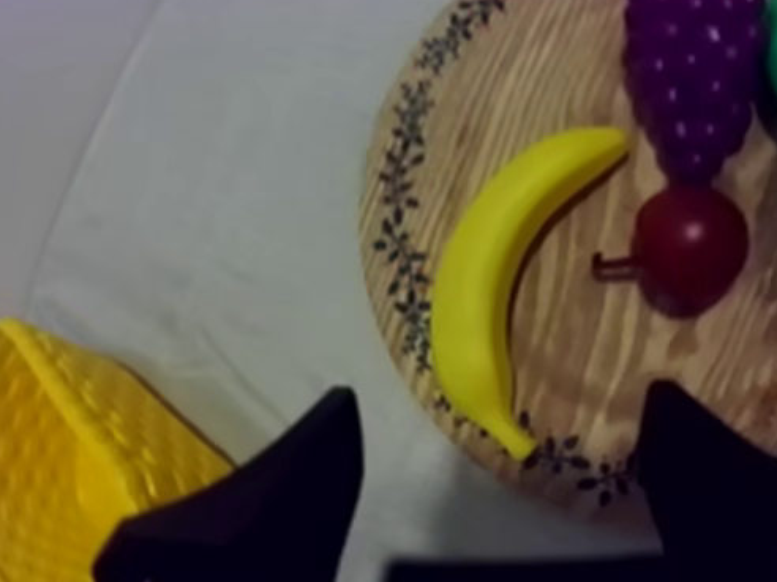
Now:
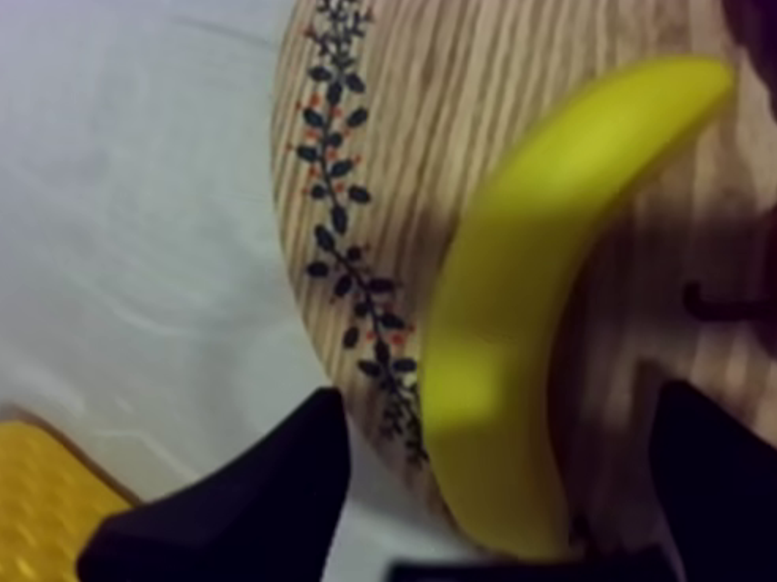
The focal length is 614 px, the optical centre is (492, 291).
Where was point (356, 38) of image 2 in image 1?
[422, 115]
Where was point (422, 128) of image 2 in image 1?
[454, 167]
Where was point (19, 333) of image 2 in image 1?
[133, 297]
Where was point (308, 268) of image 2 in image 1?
[374, 244]
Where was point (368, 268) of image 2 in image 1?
[412, 246]
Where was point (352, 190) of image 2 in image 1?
[408, 200]
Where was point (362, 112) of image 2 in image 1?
[421, 156]
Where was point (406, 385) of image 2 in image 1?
[423, 319]
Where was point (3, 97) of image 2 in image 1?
[159, 128]
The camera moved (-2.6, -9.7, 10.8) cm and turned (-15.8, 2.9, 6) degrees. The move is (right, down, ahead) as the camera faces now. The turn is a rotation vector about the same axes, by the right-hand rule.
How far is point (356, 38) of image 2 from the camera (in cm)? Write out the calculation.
Same point in image 1: (422, 115)
Lens distortion: too large to triangulate
Depth ≈ 18.0 cm
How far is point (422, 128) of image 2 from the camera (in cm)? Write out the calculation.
Same point in image 1: (454, 167)
Lens distortion: small
Without the rotation = (454, 167) rotated by (15.8, -2.9, -6) degrees = (393, -19)
Shift in y = -19 - 128 = -147 px
Pixels from centre = -19 - 291 = -310 px
Depth = (focal length · move down - pixels from centre · move ahead) / shift = (614 · (-9.7) - (-310) · 10.8) / (-147) = (-5955.8 - (-3348)) / (-147) = -2607.8 / (-147) = 17.7 cm
